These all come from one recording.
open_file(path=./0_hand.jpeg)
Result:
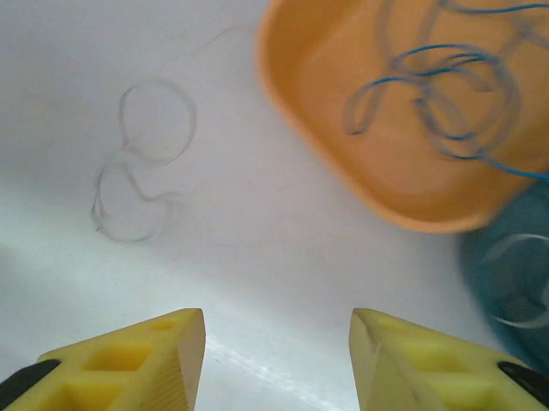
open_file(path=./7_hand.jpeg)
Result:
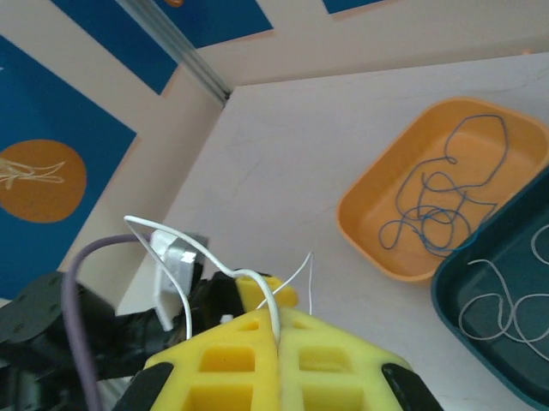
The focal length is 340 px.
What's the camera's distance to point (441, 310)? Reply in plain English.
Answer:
Its depth is about 34 centimetres.
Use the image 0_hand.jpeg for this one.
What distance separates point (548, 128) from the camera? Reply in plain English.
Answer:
20 centimetres from the camera.
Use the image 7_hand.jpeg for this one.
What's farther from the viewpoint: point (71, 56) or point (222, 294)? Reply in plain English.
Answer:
Point (71, 56) is more distant.
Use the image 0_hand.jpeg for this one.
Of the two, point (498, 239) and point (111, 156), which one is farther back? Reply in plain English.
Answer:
Point (111, 156) is more distant.
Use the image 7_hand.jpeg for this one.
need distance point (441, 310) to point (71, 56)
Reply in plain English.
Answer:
Around 76 centimetres.
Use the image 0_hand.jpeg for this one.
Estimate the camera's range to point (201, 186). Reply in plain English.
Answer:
It's 26 centimetres away.
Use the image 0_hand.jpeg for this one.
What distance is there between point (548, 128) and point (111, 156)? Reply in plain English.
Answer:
Around 31 centimetres.
